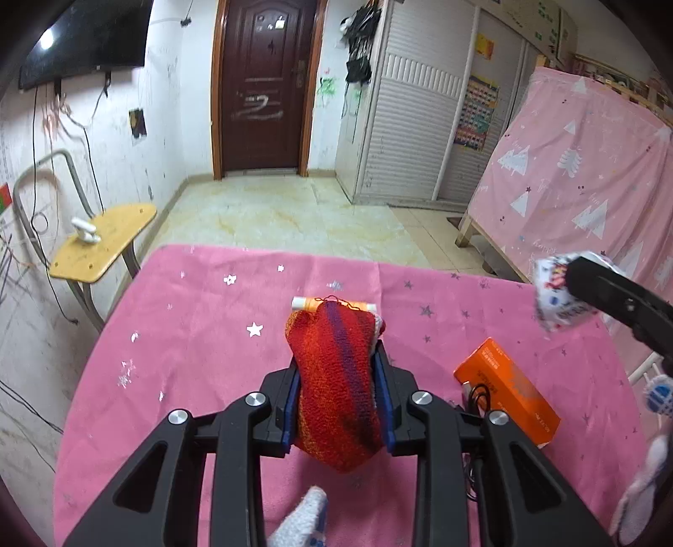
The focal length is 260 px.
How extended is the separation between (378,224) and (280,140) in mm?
1244

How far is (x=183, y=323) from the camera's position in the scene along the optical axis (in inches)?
6.29

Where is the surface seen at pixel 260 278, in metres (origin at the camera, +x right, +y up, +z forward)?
(-0.063, 0.007, 0.203)

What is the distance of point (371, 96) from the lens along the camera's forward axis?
138.5 centimetres

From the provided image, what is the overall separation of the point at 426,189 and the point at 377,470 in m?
2.251

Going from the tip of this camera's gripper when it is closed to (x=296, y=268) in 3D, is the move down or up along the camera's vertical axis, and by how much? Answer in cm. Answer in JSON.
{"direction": "up", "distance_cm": 5.1}

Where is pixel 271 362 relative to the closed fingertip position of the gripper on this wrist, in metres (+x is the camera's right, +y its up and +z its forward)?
(-0.041, -0.012, 0.022)

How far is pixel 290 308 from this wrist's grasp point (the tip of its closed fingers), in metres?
0.068

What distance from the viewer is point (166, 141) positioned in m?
1.431

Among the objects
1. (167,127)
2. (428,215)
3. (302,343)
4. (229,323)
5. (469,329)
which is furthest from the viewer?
(428,215)

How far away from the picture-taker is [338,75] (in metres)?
1.668

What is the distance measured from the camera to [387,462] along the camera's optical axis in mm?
116

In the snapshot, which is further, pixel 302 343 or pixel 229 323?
pixel 229 323

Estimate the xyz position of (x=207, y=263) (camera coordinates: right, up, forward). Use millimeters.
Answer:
(-114, 21, 206)

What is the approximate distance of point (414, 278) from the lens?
0.228 metres

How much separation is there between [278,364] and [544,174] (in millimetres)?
1606

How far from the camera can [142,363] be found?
0.428ft

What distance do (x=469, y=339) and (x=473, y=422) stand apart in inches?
5.16

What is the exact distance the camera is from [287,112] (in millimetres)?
1895

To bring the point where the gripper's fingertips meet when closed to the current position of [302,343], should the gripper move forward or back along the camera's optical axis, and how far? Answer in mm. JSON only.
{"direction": "back", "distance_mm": 27}

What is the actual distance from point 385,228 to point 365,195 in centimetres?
38.2

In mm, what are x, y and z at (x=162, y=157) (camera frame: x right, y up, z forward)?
(-1298, 956, 1405)

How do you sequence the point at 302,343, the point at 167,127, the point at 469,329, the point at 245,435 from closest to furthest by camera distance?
1. the point at 245,435
2. the point at 302,343
3. the point at 469,329
4. the point at 167,127

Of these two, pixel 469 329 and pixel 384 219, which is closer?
pixel 469 329

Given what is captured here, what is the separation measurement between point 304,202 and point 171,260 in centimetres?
183.7

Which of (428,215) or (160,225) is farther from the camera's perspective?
(428,215)

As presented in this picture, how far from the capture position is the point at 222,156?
2.011 metres
